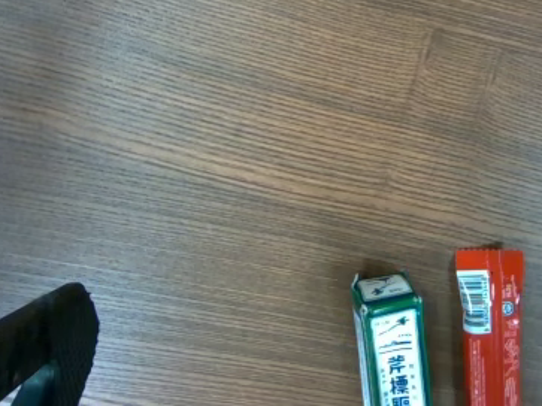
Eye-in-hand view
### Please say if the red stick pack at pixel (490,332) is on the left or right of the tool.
Right.

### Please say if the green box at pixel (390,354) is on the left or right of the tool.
Right.

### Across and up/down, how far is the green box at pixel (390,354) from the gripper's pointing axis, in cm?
The gripper should go 2 centimetres right and 12 centimetres down.

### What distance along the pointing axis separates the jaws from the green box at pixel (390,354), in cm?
9 centimetres along the approach axis.

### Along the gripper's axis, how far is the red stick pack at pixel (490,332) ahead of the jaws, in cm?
Estimated 11 centimetres.

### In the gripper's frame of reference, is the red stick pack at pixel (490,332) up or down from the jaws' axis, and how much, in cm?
It's 13 centimetres down.

